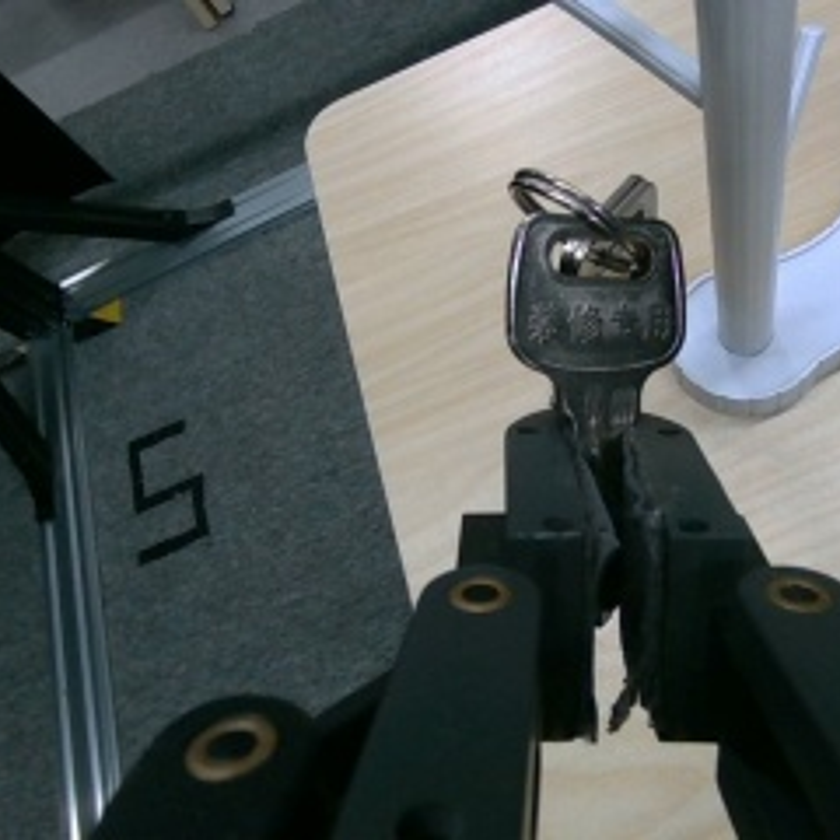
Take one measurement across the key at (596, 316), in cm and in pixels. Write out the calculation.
Real span: about 3.6 cm
Endpoints: (596, 232), (596, 460)
Apparent span = 460 - 232 = 228 px
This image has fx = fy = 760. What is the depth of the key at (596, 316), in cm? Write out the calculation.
Depth = focal length * real span / apparent span = 760 * 3.6 / 228 = 12.0 cm
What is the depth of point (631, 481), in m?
0.097
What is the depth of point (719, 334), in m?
0.286
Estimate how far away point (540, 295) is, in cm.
11.6
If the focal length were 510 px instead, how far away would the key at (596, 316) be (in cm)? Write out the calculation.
Depth = focal length * real span / apparent span = 510 * 3.6 / 228 = 8.1 cm
